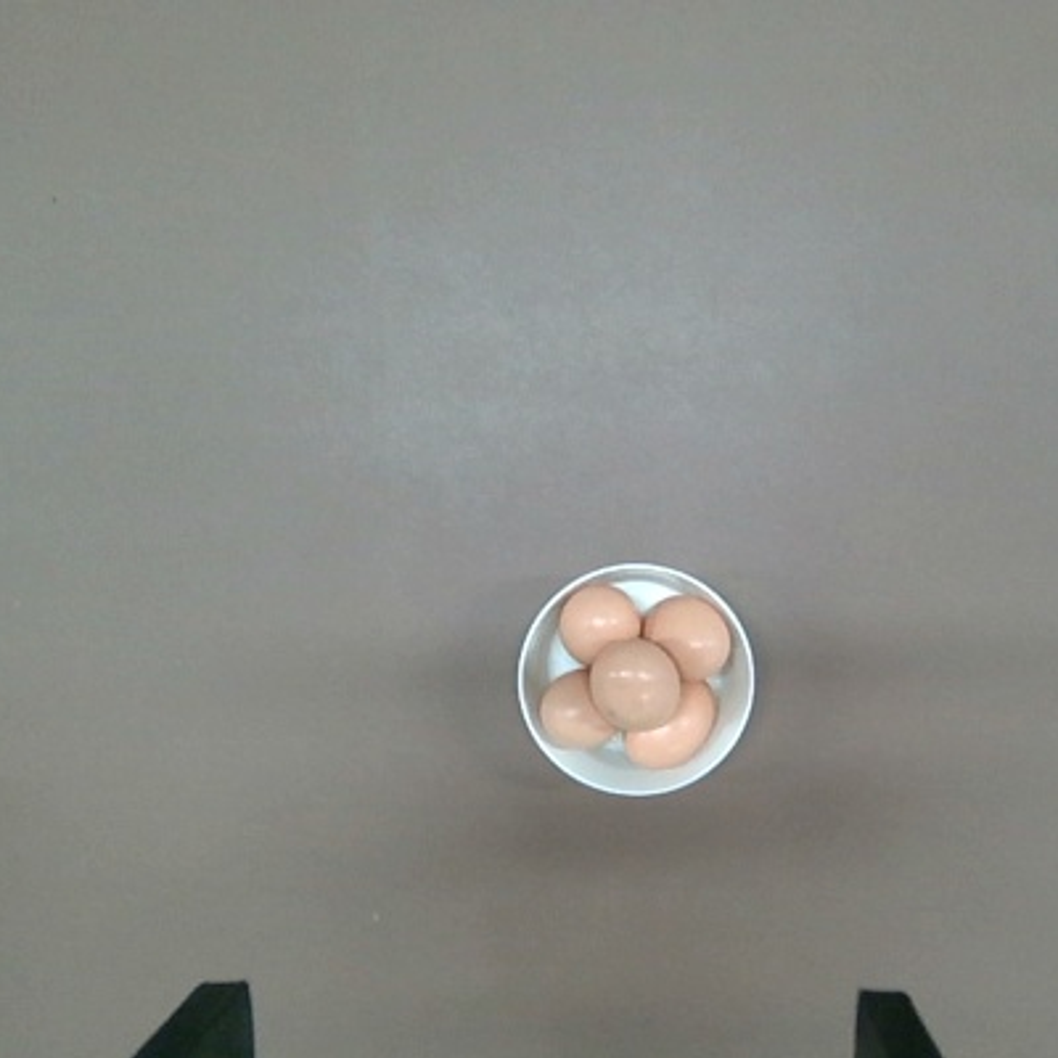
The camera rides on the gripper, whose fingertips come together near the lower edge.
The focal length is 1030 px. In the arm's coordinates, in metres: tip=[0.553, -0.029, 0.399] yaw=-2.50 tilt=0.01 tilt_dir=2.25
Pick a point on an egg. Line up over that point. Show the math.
Egg: pixel (633, 675)
Going straight down, the gripper lands at: (601, 670)
Offset right in the picture ~ 0.015 m
Offset up in the picture ~ -0.001 m
Picture right, in the arm's axes = (cos(yaw), sin(yaw)) = (cos(-2.50), sin(-2.50)) = (-0.801, -0.598)
Picture up, in the arm's axes = (-sin(yaw), cos(yaw)) = (0.598, -0.801)
Move = offset right * picture right + offset up * picture up = 0.015 * (-0.801, -0.598) + (-0.001) * (0.598, -0.801) = (-0.013, -0.008) m
Goal = tip + move = (0.553, -0.029) + (-0.013, -0.008) = (0.540, -0.037) m
Length of the move = sqrt((-0.013)**2 + (-0.008)**2) = 0.015 m
Lined up before the move (within 0.02 m)? 0.015 < 0.02, so yes
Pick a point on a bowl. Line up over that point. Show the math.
Bowl: pixel (604, 768)
Going straight down, the gripper lands at: (601, 670)
Offset right in the picture ~ 0.000 m
Offset up in the picture ~ -0.056 m
Picture right, in the arm's axes = (cos(yaw), sin(yaw)) = (cos(-2.50), sin(-2.50)) = (-0.801, -0.598)
Picture up, in the arm's axes = (-sin(yaw), cos(yaw)) = (0.598, -0.801)
Move = offset right * picture right + offset up * picture up = 0.000 * (-0.801, -0.598) + (-0.056) * (0.598, -0.801) = (-0.033, 0.045) m
Goal = tip + move = (0.553, -0.029) + (-0.033, 0.045) = (0.520, 0.016) m
Length of the move = sqrt((-0.033)**2 + 0.045**2) = 0.056 m
Lined up before the move (within 0.02 m)? 0.056 >= 0.02, so no
